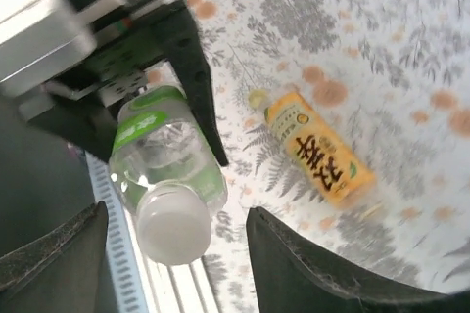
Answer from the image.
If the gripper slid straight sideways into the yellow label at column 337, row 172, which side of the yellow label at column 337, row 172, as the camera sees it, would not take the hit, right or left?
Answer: Right.
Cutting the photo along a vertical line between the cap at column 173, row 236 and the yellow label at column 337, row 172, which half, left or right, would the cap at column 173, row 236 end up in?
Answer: Left.
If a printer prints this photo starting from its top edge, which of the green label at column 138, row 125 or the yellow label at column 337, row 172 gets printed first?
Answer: The green label.
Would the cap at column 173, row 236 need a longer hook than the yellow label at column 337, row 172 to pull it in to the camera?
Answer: No.
